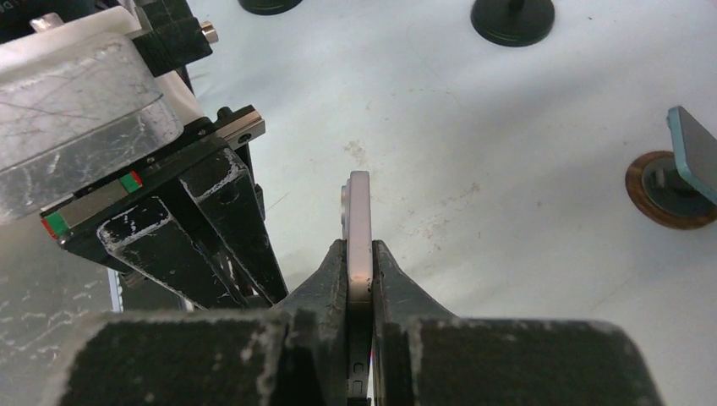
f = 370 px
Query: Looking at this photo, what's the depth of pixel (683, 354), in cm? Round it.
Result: about 33 cm
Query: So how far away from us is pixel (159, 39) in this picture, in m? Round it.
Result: about 0.08 m
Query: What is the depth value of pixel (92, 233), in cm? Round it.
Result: about 12 cm
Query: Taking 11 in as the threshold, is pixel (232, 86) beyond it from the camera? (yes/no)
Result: yes
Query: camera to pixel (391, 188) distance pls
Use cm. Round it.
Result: about 42 cm
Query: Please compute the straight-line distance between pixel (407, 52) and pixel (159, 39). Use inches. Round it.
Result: about 18 in
